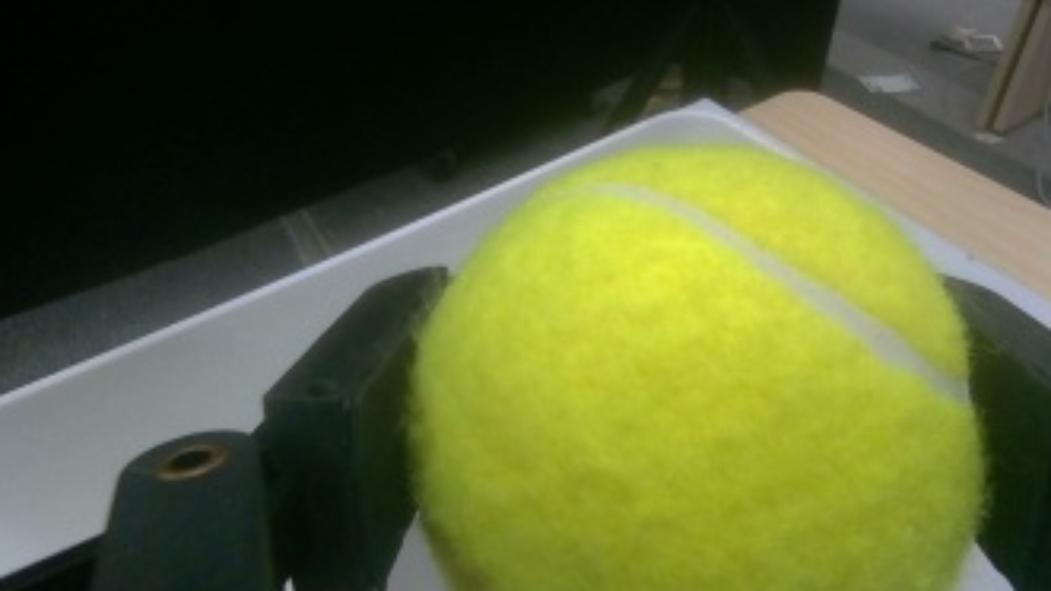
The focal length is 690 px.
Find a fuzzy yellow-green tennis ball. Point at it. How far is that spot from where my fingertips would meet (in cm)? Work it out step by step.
Where the fingertips would meet: at (666, 303), depth: about 11.2 cm
Fuzzy yellow-green tennis ball: at (700, 455), depth: about 6.4 cm
Ahead = object depth - fingertip depth = 6.4 - 11.2 = -4.8 cm
Right of the fingertips: about -0.1 cm
Down from the fingertips: about 1.1 cm
Distance = sqrt(ahead^2 + right^2 + down^2) = sqrt((-4.8)^2 + (-0.1)^2 + 1.1^2) = 4.9 cm
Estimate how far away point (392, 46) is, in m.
1.140
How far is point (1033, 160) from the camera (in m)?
1.524
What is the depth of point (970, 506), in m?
0.073
